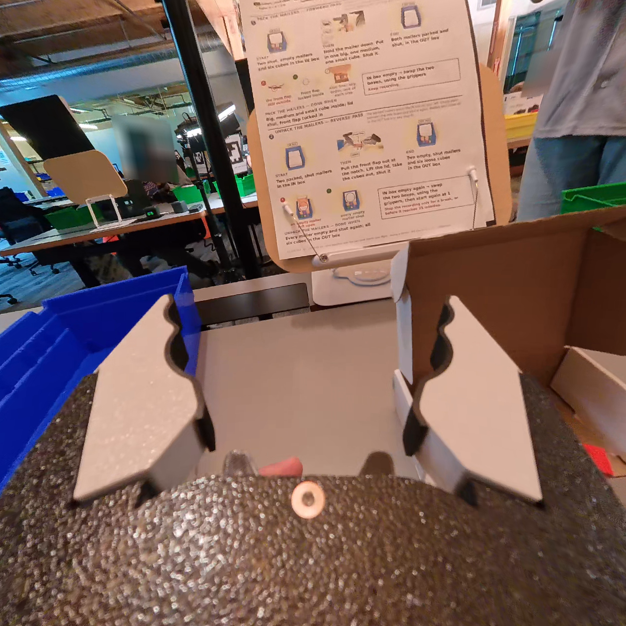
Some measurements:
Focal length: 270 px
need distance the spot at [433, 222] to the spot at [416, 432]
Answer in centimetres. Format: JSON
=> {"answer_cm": 35.9}
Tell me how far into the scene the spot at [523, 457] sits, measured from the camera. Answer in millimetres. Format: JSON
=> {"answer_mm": 61}
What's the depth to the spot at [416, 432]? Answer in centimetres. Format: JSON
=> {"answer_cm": 7.1}
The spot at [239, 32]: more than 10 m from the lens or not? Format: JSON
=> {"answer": false}
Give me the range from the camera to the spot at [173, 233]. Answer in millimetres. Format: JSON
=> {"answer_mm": 1815}
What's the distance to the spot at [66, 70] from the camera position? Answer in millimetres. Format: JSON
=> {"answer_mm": 4912}
